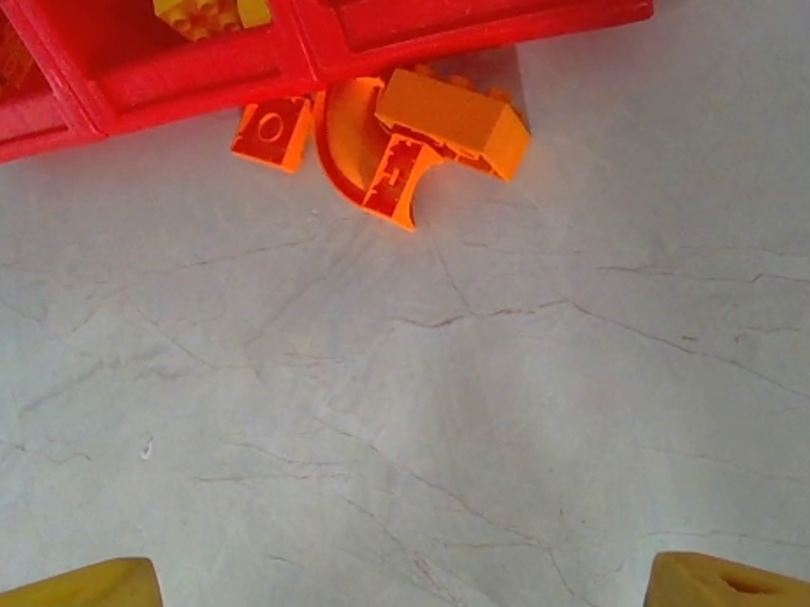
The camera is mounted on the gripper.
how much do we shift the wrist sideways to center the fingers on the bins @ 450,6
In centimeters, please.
1.8 cm to the right

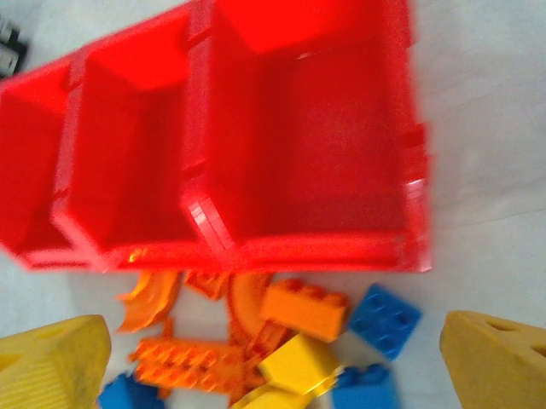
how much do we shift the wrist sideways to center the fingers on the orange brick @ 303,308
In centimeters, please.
1.9 cm to the right

